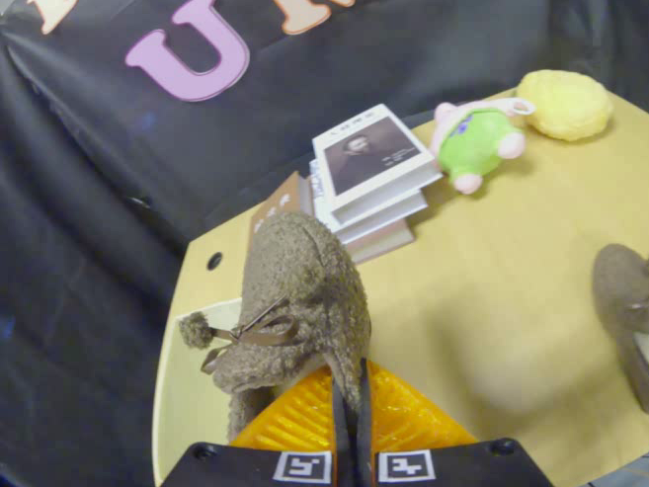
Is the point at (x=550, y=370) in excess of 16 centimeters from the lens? Yes
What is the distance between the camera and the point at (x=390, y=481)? Approx. 5.4 centimeters
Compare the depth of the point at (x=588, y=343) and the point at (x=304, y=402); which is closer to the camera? The point at (x=304, y=402)
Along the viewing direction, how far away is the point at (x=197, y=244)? Approx. 87.0 centimeters
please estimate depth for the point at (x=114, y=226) Approx. 86.1 centimeters
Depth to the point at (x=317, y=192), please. Approx. 57.6 centimeters
